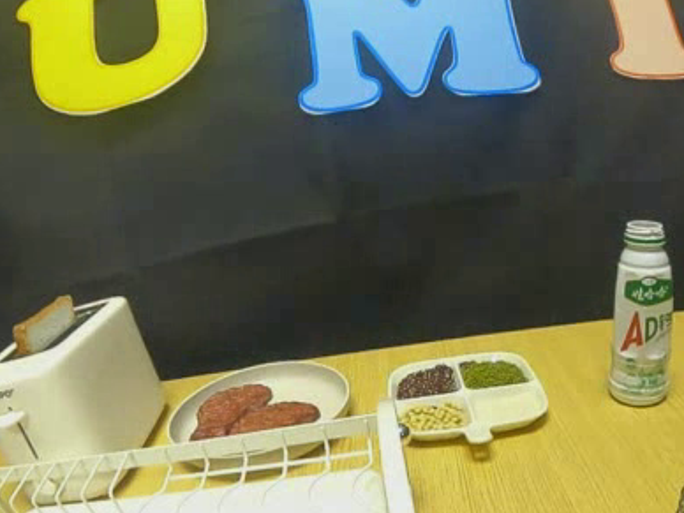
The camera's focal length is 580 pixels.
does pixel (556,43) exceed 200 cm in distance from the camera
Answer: No
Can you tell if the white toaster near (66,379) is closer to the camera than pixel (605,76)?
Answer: Yes
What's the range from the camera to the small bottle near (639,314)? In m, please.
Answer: Approximately 0.472 m.
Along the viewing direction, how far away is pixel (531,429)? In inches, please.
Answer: Maybe 19.4 in.
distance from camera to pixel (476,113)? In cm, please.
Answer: I'd estimate 81.8 cm.
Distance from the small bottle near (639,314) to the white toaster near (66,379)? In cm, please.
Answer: The distance is about 52.0 cm.
